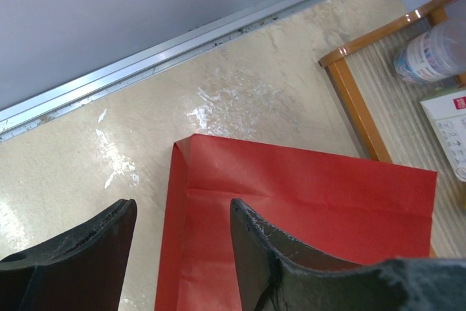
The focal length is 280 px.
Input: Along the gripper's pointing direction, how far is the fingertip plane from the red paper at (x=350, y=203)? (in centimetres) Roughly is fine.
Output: About 4 centimetres
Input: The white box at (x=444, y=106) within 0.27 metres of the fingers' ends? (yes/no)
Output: No
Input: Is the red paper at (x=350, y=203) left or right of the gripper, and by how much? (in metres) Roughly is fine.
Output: Right 0.13 metres
